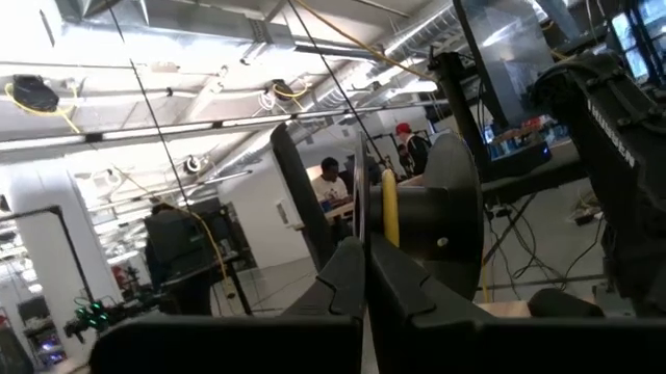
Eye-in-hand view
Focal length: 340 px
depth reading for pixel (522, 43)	103cm.
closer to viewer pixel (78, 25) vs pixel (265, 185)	Pixel (78, 25).
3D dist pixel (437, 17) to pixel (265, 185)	318cm.
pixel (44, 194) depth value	341cm.
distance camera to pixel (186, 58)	317cm.
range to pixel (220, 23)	284cm.
